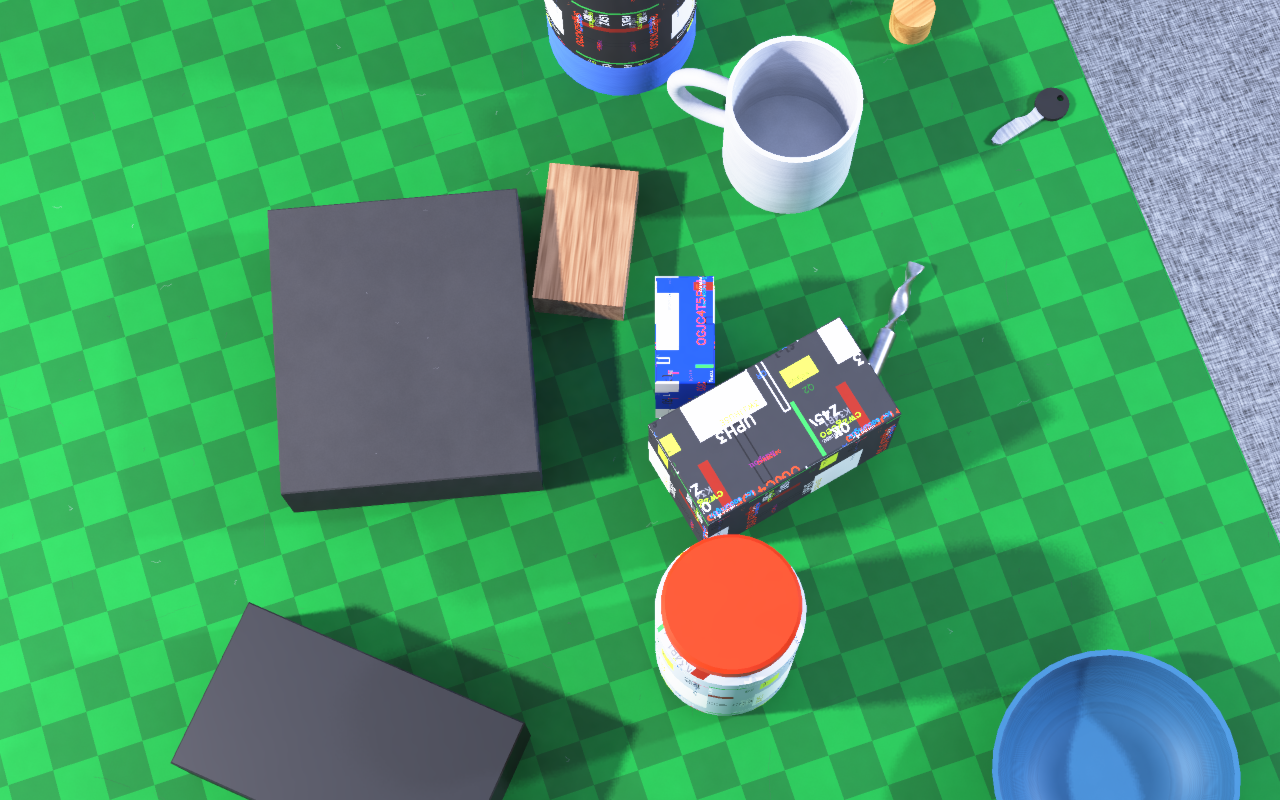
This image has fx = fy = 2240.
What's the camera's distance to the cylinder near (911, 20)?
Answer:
About 4.3 ft
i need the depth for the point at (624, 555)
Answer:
About 4.1 ft
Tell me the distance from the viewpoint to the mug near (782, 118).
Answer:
About 4.3 ft
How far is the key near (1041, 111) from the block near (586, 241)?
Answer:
About 0.9 ft
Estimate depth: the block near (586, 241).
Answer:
About 4.2 ft
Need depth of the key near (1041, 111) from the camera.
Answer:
About 4.3 ft
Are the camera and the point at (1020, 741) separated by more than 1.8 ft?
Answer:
Yes
